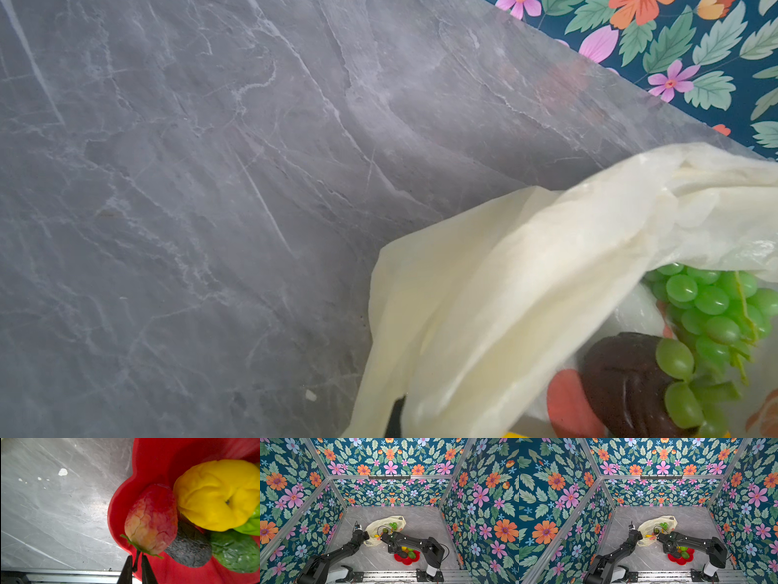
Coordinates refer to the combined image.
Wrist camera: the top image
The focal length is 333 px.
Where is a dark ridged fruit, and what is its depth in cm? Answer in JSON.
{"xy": [626, 390], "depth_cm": 19.5}
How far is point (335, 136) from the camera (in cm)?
22.8
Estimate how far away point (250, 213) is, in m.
0.186
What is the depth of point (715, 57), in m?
0.427
